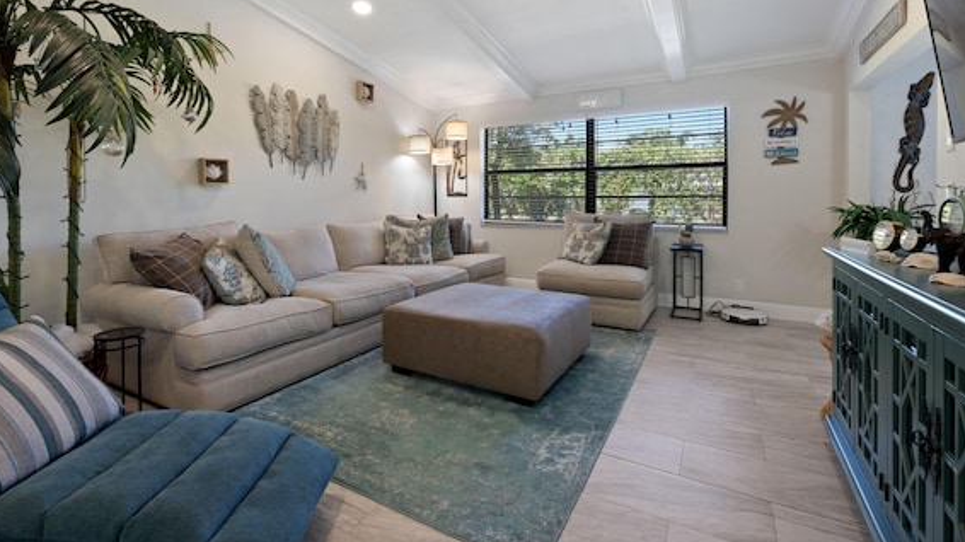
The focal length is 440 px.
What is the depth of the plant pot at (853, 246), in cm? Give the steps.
Opposite edges: (837, 242), (874, 249)
Real size ≈ 16.5 cm
Size in pixels = √((874 − 837)² + (249 − 242)²) = 38 px
Distance = focal length × real size / size in pixels = 440 × 16.5 / 38 = 191.1 cm
